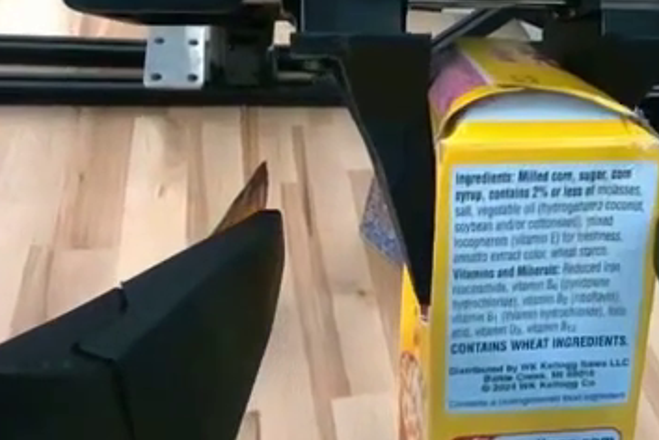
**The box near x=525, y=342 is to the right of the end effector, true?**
Yes.

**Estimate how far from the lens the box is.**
~11.2 cm.

